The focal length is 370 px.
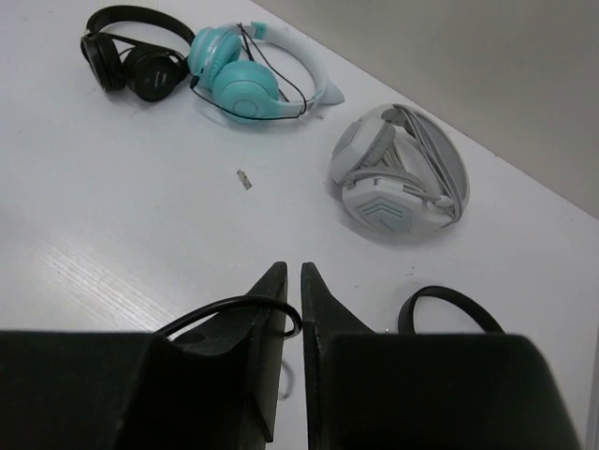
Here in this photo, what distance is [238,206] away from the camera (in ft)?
1.56

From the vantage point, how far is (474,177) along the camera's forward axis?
1.971 ft

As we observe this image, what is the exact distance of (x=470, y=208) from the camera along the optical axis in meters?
0.57

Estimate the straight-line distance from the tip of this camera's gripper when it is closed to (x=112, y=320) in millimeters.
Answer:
324

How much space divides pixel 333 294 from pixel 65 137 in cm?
48.7

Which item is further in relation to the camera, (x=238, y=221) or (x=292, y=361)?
(x=238, y=221)

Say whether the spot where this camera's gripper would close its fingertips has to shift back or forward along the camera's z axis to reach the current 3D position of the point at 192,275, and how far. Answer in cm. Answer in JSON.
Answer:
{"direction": "forward", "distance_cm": 27.8}

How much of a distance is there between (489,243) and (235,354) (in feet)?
1.86

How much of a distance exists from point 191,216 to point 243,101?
0.16 meters

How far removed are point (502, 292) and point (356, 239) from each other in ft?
0.75

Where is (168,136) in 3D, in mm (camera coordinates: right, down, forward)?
(-187, -116, 493)

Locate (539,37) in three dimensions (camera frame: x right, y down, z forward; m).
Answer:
(0.309, -0.245, 0.484)

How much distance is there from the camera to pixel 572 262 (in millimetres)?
579

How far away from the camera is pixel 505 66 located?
0.53 m

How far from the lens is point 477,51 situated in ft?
1.75

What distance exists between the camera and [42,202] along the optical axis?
418mm

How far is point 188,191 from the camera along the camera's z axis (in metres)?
0.47

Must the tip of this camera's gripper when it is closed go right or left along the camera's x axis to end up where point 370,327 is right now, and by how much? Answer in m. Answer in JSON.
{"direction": "right", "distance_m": 0.020}

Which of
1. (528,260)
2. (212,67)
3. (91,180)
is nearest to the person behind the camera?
(91,180)

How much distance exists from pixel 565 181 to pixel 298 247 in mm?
477

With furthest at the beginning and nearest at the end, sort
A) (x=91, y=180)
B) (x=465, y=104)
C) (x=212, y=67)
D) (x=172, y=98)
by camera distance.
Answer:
(x=465, y=104)
(x=172, y=98)
(x=212, y=67)
(x=91, y=180)

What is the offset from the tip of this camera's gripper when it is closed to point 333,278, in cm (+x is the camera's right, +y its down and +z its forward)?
(3.9, 5.3, 31.9)

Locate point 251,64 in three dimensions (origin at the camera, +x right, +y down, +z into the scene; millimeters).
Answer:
(-74, -207, 480)

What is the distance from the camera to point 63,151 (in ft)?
1.47

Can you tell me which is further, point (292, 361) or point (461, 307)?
point (461, 307)

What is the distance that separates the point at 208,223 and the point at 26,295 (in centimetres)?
20.1

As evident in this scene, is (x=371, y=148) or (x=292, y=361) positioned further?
(x=371, y=148)
